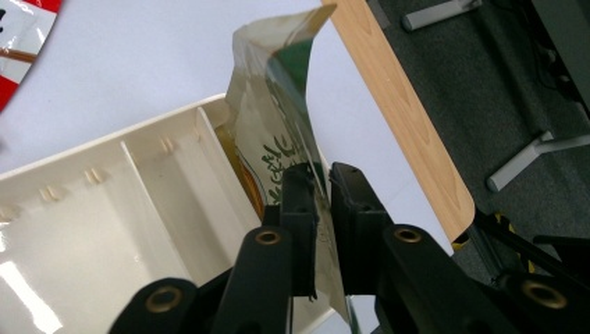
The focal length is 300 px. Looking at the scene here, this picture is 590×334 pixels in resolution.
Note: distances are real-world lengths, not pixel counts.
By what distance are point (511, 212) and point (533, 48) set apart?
0.901 m

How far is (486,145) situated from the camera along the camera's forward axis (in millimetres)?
1326

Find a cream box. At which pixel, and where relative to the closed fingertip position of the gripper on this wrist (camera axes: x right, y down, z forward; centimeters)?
(82, 235), offset (-15.0, 3.9, 8.7)

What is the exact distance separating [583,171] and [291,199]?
2.079m

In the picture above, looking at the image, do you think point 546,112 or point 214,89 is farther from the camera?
point 546,112

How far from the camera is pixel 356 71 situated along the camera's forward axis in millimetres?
308

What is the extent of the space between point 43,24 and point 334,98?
23.4 centimetres

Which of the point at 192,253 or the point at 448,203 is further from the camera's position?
the point at 448,203

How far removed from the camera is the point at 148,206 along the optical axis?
216 mm

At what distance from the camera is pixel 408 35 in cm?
126.9

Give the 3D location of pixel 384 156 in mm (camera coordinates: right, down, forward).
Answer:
(90, -11, 304)

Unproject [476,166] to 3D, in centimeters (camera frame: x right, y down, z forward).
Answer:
(77.8, -0.3, 128.6)

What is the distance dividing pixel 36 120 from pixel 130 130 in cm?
8.5

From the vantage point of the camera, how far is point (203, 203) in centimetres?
23.2

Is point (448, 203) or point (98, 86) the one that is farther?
point (448, 203)

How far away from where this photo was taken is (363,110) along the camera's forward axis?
30.4cm

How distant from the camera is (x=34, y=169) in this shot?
157 millimetres

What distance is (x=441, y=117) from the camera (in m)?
1.261
